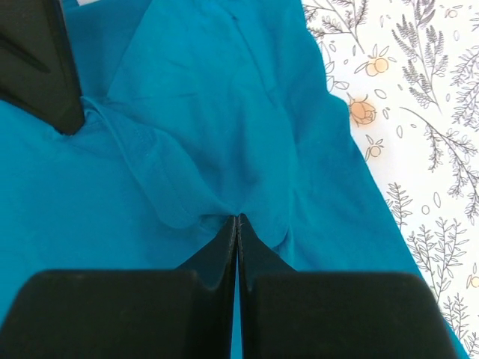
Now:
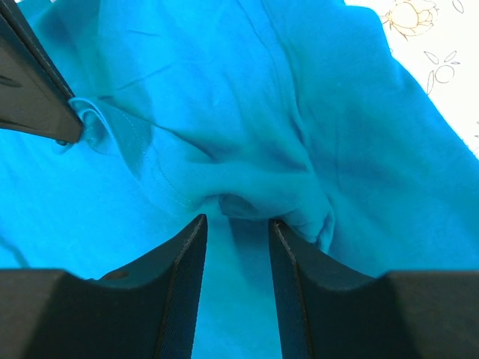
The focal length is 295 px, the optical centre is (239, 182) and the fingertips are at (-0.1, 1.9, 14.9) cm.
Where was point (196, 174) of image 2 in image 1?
[198, 185]
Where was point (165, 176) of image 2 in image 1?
[171, 181]
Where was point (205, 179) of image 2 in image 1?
[205, 191]
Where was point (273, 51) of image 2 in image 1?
[279, 108]
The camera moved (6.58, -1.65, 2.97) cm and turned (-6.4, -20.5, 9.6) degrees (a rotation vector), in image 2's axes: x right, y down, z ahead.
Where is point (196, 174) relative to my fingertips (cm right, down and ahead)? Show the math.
Same point in image 1: (198, 185)
Lens distortion: small
Without the rotation = (198, 185) rotated by (6.4, 20.5, -9.6) degrees = (303, 149)
Parallax in x = 303 − 196 = 107 px
Pixels from centre = 303 − 239 = 64 px
Depth = (focal length × move right − pixels from centre × move ahead) ÷ parallax = (295 × 6.58 − 64 × 2.97) ÷ 107 = (1941.1 − 190.08) ÷ 107 = 1751.02 ÷ 107 = 16.4 cm
Right of the camera = (x − centre x) × depth ÷ focal length = (196 − 239) × 16.4 ÷ 295 = -2.4 cm
Down from the camera = (y − centre y) × depth ÷ focal length = (174 − 182) × 16.4 ÷ 295 = -0.4 cm
Offset = (right, down, depth) − fingertips = (-2.4, -0.4, 16.4) − (-0.1, 1.9, 14.9) = (-2.3, -2.3, 1.5) cm
Between the fingers? no
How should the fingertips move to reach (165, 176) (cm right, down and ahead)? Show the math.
Same point in image 1: (171, 181)
Lens distortion: small
Without the rotation = (171, 181) rotated by (6.4, 20.5, -9.6) degrees = (275, 150)
Parallax in x = 275 − 165 = 110 px
Pixels from centre = 275 − 239 = 36 px
Depth = (focal length × move right − pixels from centre × move ahead) ÷ parallax = (295 × 6.58 − 36 × 2.97) ÷ 110 = (1941.1 − 106.92) ÷ 110 = 1834.18 ÷ 110 = 16.7 cm
Right of the camera = (x − centre x) × depth ÷ focal length = (165 − 239) × 16.7 ÷ 295 = -4.2 cm
Down from the camera = (y − centre y) × depth ÷ focal length = (176 − 182) × 16.7 ÷ 295 = -0.3 cm
Offset = (right, down, depth) − fingertips = (-4.2, -0.3, 16.7) − (-0.1, 1.9, 14.9) = (-4.1, -2.2, 1.8) cm
Between the fingers? no
